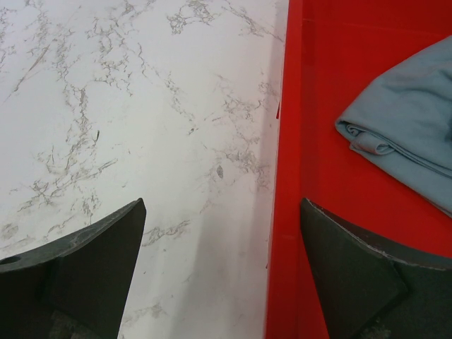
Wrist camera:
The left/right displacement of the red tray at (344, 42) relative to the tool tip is 6.3 in to the right.
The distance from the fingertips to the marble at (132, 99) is 7.9 in.
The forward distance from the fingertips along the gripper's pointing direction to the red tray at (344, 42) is 10.8 in.
